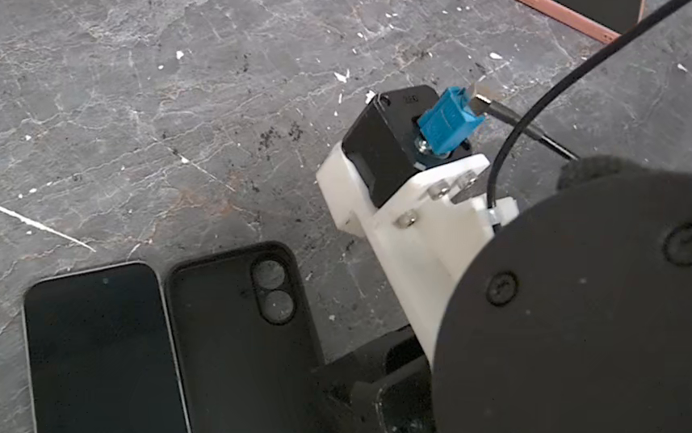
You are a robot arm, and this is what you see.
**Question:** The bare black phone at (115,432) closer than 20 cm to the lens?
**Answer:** no

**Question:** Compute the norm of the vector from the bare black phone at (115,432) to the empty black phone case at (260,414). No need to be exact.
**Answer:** approximately 7 cm

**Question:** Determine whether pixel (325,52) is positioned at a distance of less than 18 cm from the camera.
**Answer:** no

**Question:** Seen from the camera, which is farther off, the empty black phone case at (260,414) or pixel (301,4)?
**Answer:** pixel (301,4)

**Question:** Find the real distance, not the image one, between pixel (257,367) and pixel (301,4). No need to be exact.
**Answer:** approximately 26 cm

